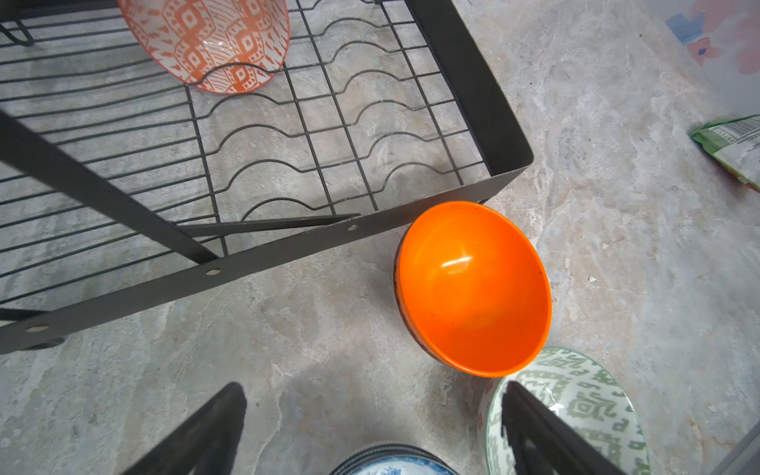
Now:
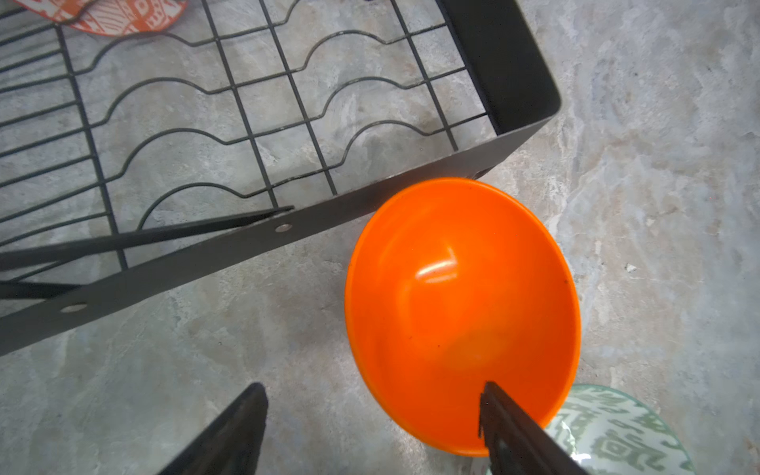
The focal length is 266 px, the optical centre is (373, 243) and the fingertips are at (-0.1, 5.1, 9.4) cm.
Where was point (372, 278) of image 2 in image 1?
[411, 267]
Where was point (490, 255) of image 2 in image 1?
[489, 257]
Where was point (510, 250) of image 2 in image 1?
[504, 254]
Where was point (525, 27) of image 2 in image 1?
[507, 103]
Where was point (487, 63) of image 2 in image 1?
[484, 128]
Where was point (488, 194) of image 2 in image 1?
[489, 214]
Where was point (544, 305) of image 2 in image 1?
[527, 292]
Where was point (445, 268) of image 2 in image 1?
[459, 264]
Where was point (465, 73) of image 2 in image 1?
[468, 133]
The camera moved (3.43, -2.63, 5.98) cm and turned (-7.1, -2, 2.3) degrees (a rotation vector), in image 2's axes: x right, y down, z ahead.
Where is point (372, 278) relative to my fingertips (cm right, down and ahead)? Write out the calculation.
In image 1: (411, 267)
Lens distortion: small
Without the rotation = (411, 267) rotated by (7.1, 2, -2.3) degrees = (421, 232)
Shift in x = 421 - 372 = 49 px
Pixels from centre = 421 - 373 = 48 px
Depth = (focal length * move right - pixels from centre * move ahead) / shift = (266 * 3.43 - 48 * 5.98) / 49 = (912.38 - 287.04) / 49 = 625.34 / 49 = 12.8 cm
Right of the camera = (x - centre x) * depth / focal length = (372 - 373) * 12.8 / 266 = 0.0 cm
Down from the camera = (y - centre y) * depth / focal length = (278 - 243) * 12.8 / 266 = 1.7 cm
Offset = (right, down, depth) - fingertips = (0.0, 1.7, 12.8) - (-0.1, 5.1, 9.4) = (0.1, -3.4, 3.4) cm
Between the fingers? no
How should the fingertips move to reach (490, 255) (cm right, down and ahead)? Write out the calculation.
In image 1: (489, 257)
Lens distortion: small
Without the rotation = (489, 257) rotated by (7.1, 2, -2.3) degrees = (500, 219)
Shift in y = 219 - 255 = -36 px
Pixels from centre = 219 - 243 = -24 px
Depth = (focal length * move down - pixels from centre * move ahead) / shift = (266 * (-2.63) - (-24) * 5.98) / (-36) = (-699.58 - (-143.52)) / (-36) = -556.06 / (-36) = 15.4 cm
Right of the camera = (x - centre x) * depth / focal length = (490 - 373) * 15.4 / 266 = 6.8 cm
Down from the camera = (y - centre y) * depth / focal length = (255 - 243) * 15.4 / 266 = 0.7 cm
Offset = (right, down, depth) - fingertips = (6.8, 0.7, 15.4) - (-0.1, 5.1, 9.4) = (6.9, -4.4, 6.0) cm
Between the fingers? no
